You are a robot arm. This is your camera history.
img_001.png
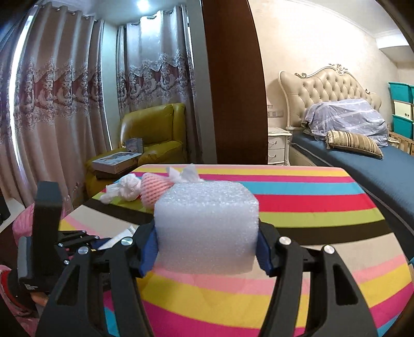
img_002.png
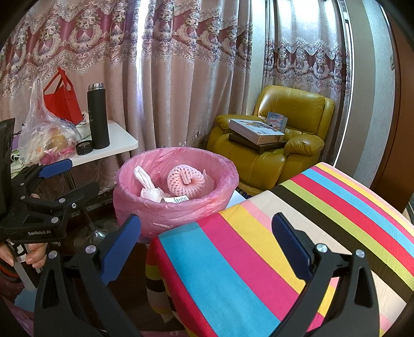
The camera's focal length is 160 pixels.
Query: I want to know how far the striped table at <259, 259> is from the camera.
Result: 0.189 meters
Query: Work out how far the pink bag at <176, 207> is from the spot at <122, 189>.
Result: 0.103 meters
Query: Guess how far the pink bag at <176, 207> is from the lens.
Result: 0.231 meters
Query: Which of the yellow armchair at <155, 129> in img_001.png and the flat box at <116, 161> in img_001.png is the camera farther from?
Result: the yellow armchair
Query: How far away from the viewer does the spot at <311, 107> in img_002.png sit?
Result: 1.159 meters
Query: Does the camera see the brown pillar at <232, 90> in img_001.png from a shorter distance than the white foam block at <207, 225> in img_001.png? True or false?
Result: false
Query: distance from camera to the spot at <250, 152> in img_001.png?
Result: 0.786 meters
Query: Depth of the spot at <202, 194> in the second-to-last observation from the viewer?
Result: 0.112 meters
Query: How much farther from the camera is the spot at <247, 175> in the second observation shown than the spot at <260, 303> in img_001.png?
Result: 0.935 meters
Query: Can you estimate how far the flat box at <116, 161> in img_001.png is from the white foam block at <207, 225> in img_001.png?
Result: 1.256 meters
